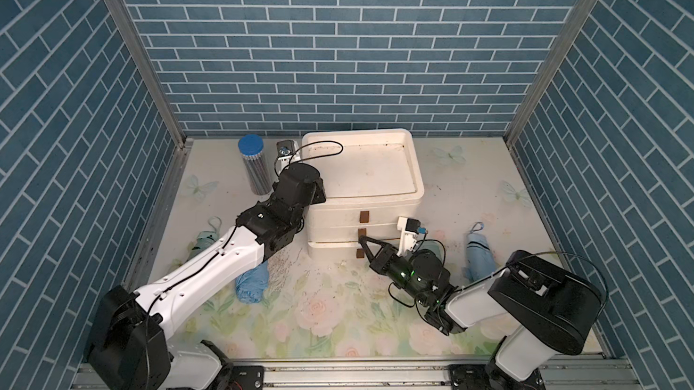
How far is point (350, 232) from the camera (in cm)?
85.9
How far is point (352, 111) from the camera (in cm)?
119.0
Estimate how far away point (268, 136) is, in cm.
128.4
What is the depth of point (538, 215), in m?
1.053
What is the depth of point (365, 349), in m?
0.804
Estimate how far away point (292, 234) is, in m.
0.598
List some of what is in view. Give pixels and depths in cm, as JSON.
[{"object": "pencil tube blue lid", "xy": [251, 146], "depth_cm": 93.3}]
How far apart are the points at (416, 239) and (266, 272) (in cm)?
39.3
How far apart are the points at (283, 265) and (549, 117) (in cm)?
91.2
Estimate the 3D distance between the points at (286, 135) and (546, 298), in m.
0.954
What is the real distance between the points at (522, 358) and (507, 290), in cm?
18.3
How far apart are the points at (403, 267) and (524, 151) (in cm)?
73.5
